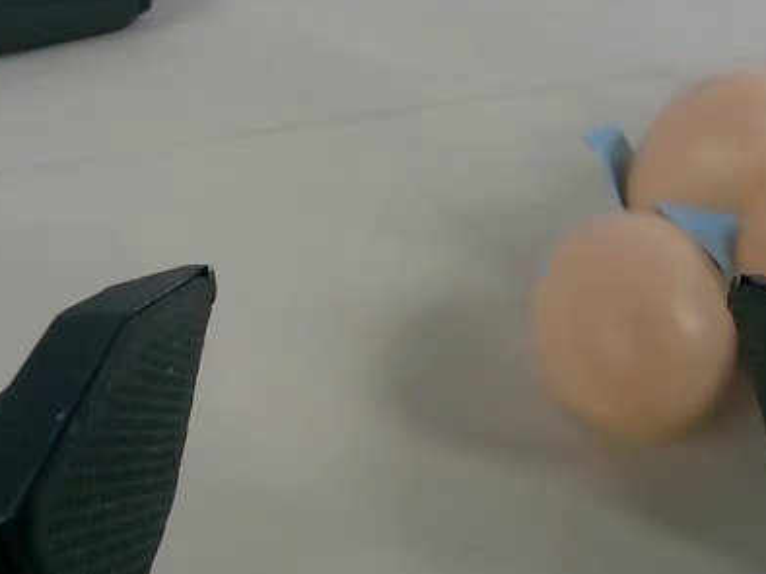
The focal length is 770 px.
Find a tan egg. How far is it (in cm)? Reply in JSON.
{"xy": [636, 341], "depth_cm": 14.5}
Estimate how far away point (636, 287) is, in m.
0.149
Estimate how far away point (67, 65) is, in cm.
29.9
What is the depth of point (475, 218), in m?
0.219
